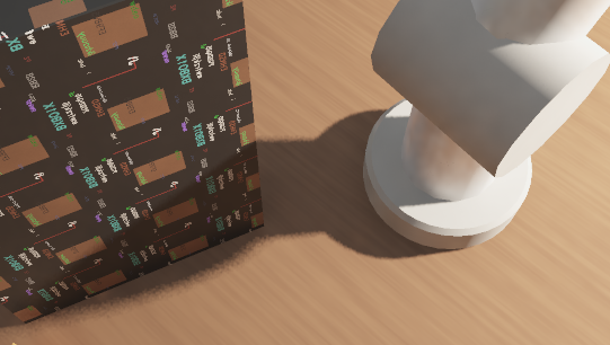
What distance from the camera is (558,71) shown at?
407mm

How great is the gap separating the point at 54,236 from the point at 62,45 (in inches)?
6.94

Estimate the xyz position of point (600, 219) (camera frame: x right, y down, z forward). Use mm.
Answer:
(232, 37, 595)

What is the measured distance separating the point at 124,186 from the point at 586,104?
40.9 cm

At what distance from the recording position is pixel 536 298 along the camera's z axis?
565 mm

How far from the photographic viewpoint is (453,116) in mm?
441

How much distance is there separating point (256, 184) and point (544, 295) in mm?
234

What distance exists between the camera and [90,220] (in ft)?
1.497

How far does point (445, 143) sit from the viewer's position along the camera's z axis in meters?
0.494

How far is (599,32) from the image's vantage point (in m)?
0.677

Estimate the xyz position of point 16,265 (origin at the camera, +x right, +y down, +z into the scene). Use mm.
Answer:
(-185, 60, 464)

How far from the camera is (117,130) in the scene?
386 mm

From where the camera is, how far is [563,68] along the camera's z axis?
0.408 meters

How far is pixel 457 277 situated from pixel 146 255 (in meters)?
0.235

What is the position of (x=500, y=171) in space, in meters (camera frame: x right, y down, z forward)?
(0.118, 0.000, 0.454)

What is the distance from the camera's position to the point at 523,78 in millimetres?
411
